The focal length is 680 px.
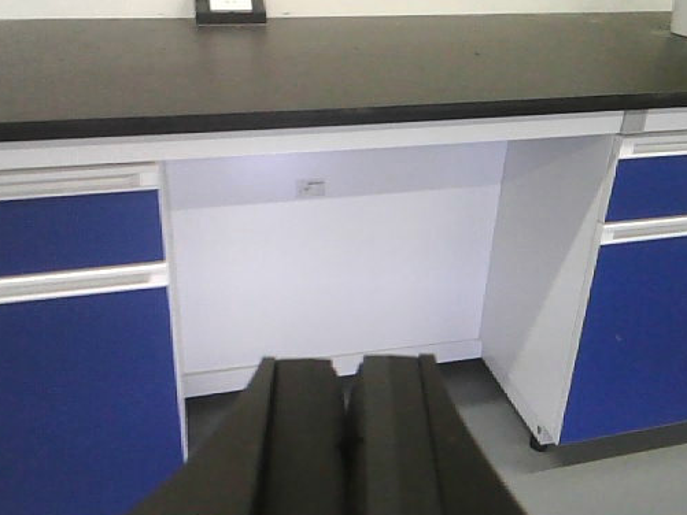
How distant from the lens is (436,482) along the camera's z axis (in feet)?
0.273

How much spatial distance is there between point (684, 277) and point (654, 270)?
0.070m

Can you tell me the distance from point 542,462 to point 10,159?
43.21 inches

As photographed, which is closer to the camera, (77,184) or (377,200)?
(77,184)

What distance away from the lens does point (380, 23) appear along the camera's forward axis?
1.454m

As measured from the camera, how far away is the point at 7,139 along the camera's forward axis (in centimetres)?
79.9

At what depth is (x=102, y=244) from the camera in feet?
2.983

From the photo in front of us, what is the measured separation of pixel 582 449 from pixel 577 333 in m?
0.334

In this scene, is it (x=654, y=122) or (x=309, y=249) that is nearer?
(x=654, y=122)

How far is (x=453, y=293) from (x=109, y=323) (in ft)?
2.688

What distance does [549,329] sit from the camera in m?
1.294

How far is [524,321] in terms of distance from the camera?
138.5 cm

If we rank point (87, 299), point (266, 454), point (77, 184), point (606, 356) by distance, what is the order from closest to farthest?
point (266, 454), point (77, 184), point (87, 299), point (606, 356)

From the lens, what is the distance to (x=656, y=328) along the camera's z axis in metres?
1.226

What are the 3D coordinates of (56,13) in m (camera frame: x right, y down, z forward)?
(-0.596, -0.510, 1.402)

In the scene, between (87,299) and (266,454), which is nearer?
(266,454)

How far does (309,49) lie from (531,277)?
0.612m

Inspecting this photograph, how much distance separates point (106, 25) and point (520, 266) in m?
0.969

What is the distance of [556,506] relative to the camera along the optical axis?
1261 mm

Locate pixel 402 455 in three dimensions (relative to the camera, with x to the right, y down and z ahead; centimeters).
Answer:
(0.8, 2.5, 8.8)

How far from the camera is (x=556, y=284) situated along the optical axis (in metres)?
1.251

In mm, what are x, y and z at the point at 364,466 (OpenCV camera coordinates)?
(3, 27, 87)

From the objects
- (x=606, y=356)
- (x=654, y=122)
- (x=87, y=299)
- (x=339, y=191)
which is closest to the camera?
(x=87, y=299)
